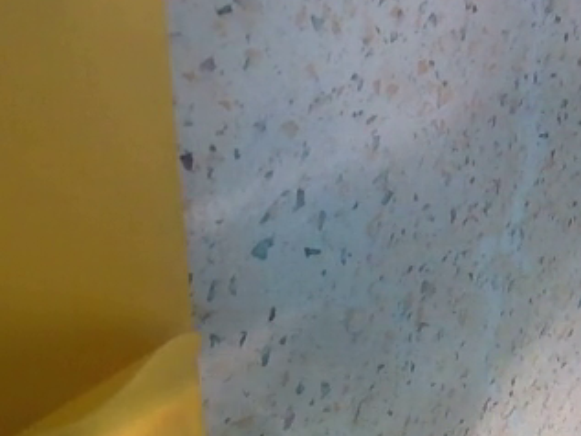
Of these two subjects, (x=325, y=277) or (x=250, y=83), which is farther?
(x=325, y=277)

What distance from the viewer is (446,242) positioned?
5.89 inches

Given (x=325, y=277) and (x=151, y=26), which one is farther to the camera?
(x=325, y=277)

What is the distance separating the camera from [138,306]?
0.292 feet

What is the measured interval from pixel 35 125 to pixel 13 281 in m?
0.016

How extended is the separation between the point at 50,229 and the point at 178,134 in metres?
0.021

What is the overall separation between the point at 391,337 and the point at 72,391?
0.075 meters

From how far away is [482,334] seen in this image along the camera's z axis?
0.582 feet

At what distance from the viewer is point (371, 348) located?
0.450 ft

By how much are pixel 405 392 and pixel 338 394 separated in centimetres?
2.7

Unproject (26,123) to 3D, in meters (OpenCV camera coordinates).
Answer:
(-0.027, -0.009, 0.072)

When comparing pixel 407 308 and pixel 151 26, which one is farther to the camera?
pixel 407 308

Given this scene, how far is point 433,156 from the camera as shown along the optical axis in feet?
0.449

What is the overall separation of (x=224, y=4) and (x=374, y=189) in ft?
0.155

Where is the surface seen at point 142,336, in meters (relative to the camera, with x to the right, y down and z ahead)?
(-0.019, 0.015, 0.091)

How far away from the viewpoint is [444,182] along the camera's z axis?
143 millimetres

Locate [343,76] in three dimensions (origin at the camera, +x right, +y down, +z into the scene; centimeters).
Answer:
(0.8, -2.1, 11.1)

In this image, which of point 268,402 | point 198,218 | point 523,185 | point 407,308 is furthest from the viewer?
point 523,185

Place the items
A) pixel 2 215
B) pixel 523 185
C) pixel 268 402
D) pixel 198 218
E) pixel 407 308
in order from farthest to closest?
pixel 523 185 > pixel 407 308 > pixel 268 402 > pixel 198 218 > pixel 2 215

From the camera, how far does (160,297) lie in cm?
9.2

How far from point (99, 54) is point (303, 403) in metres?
0.072

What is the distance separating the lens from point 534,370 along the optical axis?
0.703 feet

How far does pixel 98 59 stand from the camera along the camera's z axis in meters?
0.078
